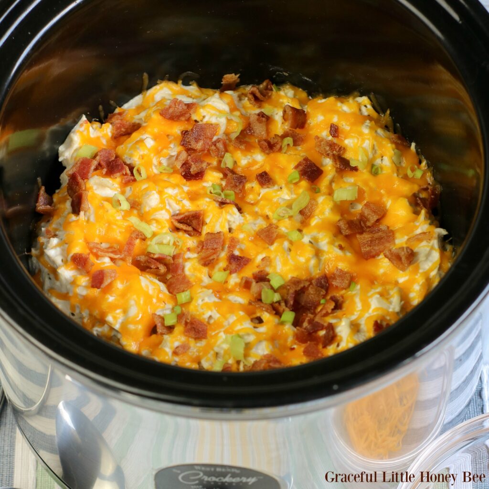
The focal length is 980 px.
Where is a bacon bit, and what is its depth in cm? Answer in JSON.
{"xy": [199, 137], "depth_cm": 52.4}
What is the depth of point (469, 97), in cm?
44.9
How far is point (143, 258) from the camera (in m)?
0.484
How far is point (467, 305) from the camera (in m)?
0.385
